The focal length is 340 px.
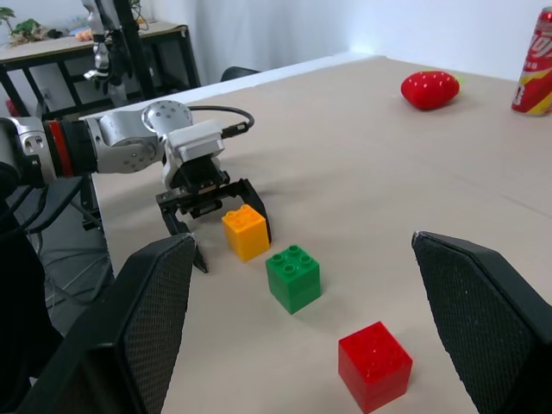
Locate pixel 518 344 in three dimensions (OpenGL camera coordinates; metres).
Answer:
(0.044, -0.025, -0.061)

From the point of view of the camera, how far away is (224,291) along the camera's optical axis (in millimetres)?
288

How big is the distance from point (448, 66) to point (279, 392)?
78.5 cm

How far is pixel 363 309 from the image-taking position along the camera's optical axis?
25.7 cm

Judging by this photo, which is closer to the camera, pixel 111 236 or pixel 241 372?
pixel 241 372

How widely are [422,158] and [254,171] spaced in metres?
0.216

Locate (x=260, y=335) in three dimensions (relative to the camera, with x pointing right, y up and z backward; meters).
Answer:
(-0.009, -0.093, -0.249)

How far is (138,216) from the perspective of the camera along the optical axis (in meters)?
0.392

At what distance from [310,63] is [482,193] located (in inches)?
26.98

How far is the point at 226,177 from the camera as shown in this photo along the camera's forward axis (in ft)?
1.111

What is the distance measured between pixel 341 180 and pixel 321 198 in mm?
45

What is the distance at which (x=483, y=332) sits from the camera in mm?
70

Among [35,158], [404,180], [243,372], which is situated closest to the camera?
[243,372]

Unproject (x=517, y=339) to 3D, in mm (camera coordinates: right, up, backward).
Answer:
(44, -24, -61)

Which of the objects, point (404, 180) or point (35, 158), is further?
point (404, 180)

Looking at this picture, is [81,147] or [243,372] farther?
[81,147]

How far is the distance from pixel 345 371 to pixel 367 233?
152 millimetres

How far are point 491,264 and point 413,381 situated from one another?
0.559 ft

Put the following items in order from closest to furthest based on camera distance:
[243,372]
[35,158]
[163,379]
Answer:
[163,379], [243,372], [35,158]

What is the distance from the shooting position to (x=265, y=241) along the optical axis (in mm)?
315

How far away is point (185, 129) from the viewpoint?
11.71 inches

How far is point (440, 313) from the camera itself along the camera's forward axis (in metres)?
0.087

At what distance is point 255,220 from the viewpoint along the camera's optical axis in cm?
30.1
